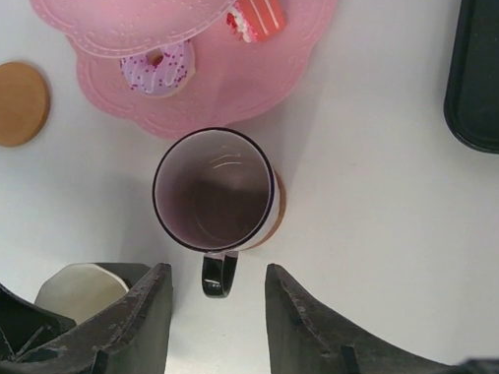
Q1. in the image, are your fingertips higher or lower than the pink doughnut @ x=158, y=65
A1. lower

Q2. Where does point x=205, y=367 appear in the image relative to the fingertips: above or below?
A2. below

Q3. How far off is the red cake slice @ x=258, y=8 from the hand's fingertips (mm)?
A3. 290

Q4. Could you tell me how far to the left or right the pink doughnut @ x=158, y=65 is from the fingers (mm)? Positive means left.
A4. +55

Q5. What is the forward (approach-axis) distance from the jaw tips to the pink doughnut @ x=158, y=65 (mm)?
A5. 266

